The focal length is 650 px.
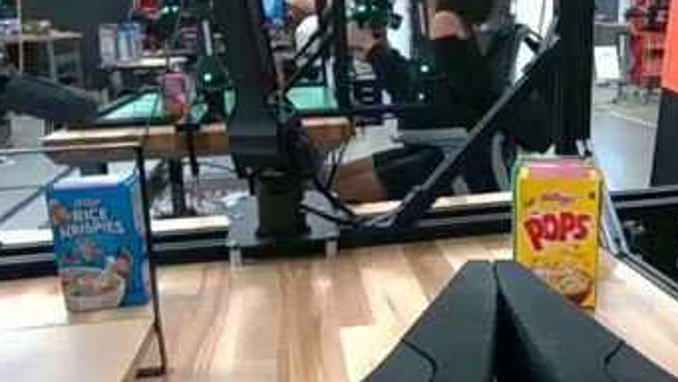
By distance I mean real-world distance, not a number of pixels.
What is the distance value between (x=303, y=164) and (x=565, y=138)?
31.8 cm

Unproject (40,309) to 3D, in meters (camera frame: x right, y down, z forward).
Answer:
(-0.281, 0.113, 0.667)

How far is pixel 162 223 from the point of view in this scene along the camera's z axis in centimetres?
86.9

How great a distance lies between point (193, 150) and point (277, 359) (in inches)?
50.42

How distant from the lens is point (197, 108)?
1916 millimetres

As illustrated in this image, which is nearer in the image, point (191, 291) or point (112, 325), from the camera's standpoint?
point (112, 325)

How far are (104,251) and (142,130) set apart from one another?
4.338 ft

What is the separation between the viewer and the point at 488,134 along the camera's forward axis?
756 mm

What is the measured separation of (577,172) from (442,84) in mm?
1295

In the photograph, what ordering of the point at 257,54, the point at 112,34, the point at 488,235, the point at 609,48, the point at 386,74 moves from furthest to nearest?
the point at 609,48, the point at 112,34, the point at 386,74, the point at 488,235, the point at 257,54

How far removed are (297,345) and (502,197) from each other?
402 millimetres

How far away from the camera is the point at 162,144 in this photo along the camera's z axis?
69.36 inches

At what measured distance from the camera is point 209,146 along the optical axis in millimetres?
1752

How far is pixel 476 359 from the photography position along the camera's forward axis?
0.069 metres

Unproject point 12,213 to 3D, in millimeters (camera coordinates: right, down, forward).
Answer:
(-1636, 114, 3558)

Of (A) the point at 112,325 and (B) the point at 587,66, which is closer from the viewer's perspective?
(A) the point at 112,325

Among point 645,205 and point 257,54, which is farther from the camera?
point 645,205

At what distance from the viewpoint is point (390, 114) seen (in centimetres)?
190.0

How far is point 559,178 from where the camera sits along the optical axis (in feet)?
1.867

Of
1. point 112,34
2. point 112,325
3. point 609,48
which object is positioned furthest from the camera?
point 609,48

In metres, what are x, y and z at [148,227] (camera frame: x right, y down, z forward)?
(-0.150, 0.029, 0.547)

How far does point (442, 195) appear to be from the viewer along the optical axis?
837mm

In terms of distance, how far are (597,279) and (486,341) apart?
617mm
